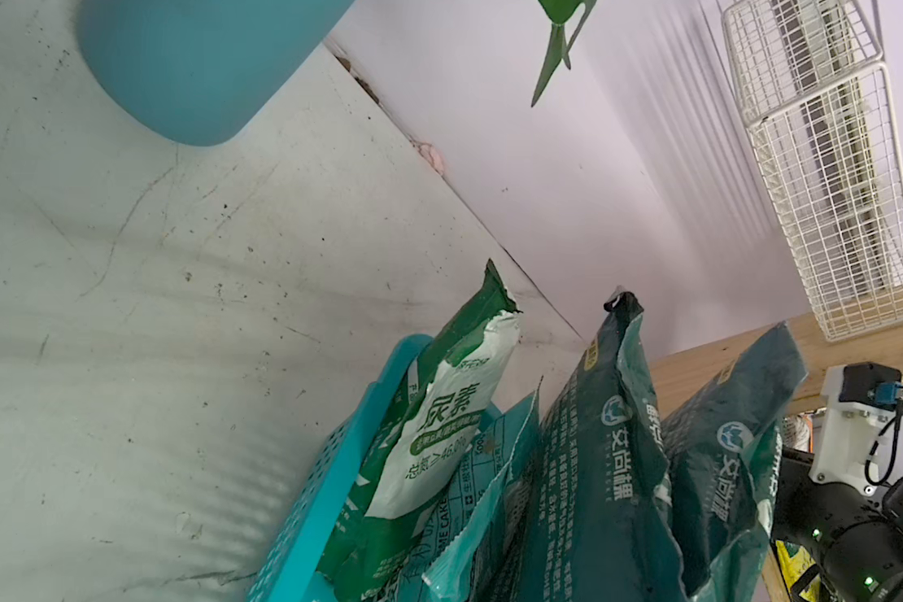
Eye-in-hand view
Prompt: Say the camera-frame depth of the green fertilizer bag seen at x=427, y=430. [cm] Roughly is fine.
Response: The camera is 29 centimeters from the green fertilizer bag seen at x=427, y=430.

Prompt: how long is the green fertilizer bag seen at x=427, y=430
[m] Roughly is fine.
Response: About 0.21 meters.

